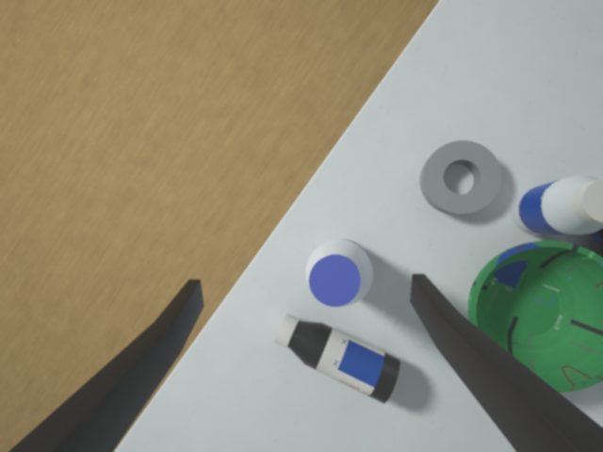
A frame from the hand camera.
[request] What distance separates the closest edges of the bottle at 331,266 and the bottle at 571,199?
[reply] 13.9 cm
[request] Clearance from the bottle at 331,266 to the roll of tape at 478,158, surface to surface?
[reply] 7.7 cm
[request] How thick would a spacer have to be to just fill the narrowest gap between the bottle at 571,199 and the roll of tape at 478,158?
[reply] 2.1 cm
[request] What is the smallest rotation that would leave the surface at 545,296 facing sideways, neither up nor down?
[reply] 90°
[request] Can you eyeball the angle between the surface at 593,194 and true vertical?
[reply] 90°
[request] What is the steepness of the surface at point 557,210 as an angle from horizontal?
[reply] 63°
